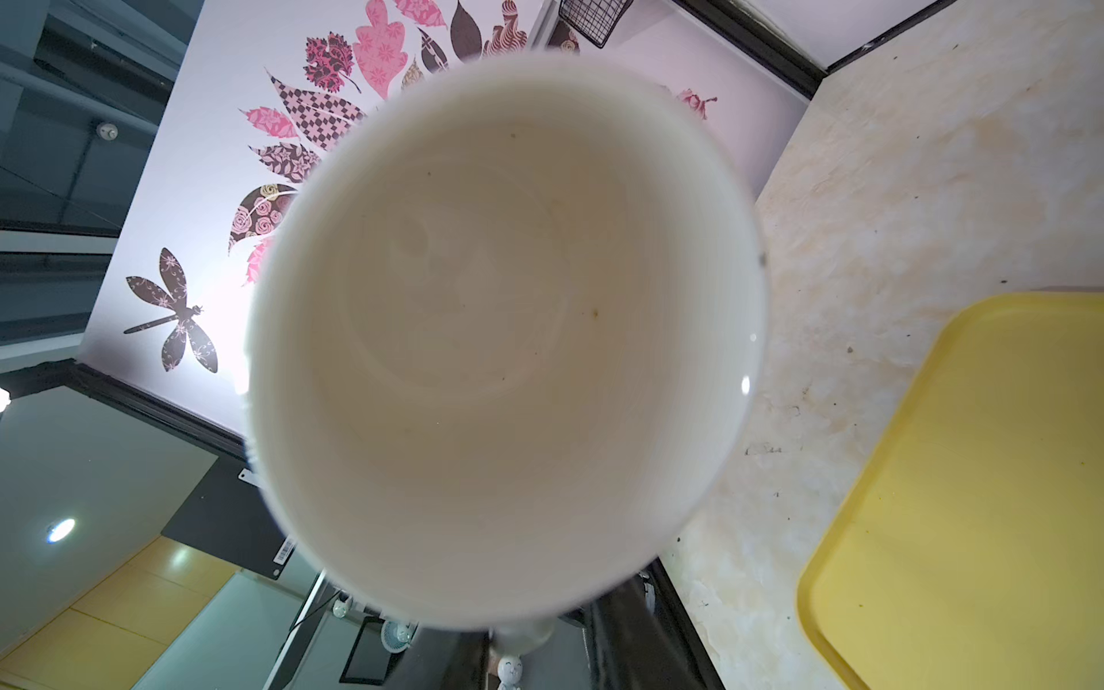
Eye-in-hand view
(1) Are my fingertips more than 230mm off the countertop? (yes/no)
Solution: yes
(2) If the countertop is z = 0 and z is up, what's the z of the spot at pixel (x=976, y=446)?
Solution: 0mm
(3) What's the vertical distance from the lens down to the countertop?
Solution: 322mm
